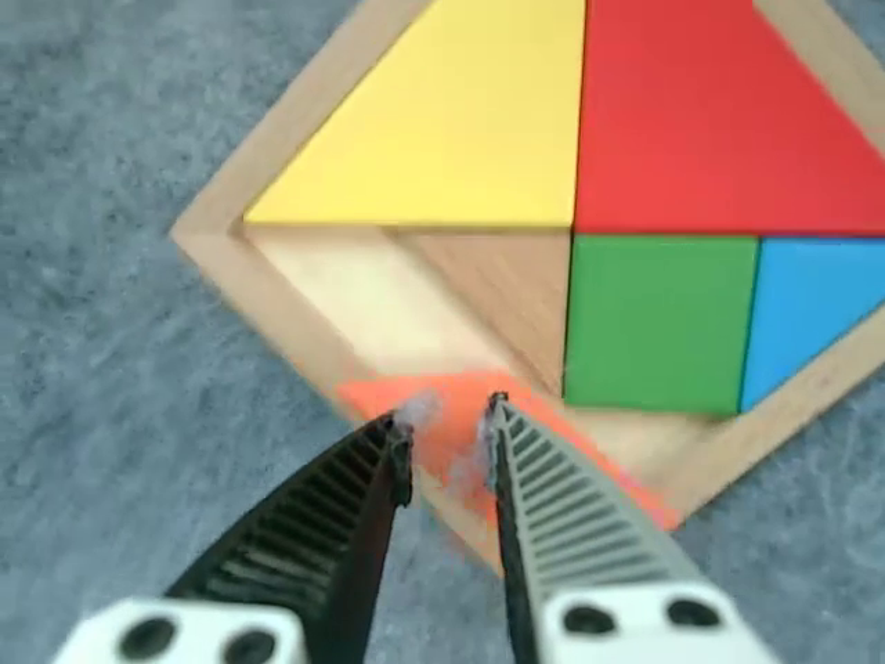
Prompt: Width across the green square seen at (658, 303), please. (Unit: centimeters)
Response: 3.4 centimeters wide.

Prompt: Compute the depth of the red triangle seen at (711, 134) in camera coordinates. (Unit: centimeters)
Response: It's roughly 11.3 centimeters from the lens.

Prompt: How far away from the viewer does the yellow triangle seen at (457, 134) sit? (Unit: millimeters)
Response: The depth is 119 millimeters.

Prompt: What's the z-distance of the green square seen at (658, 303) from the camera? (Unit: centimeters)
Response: The camera is 12.2 centimeters from the green square seen at (658, 303).

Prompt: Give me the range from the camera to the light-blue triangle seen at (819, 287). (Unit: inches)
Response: It's about 4.6 inches away.

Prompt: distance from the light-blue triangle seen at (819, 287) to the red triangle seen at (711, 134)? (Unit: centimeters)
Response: I'd say 3.5 centimeters.

